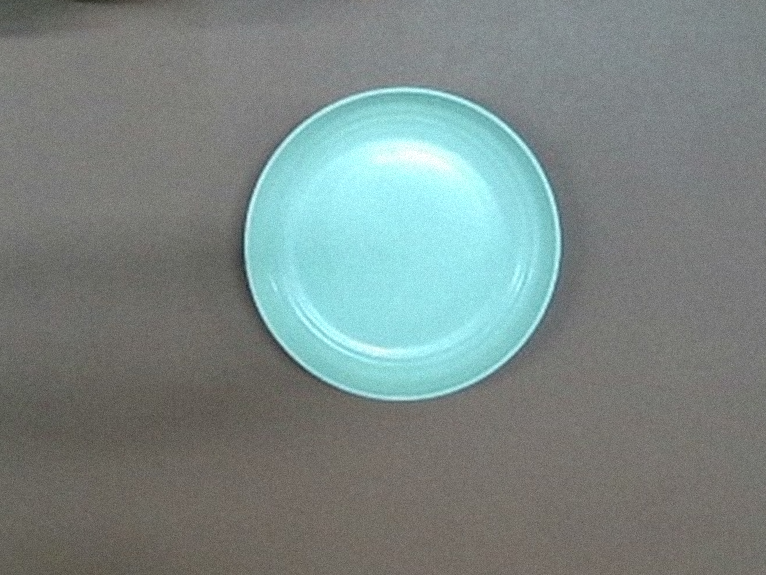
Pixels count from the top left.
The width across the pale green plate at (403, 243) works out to 7.9 inches.
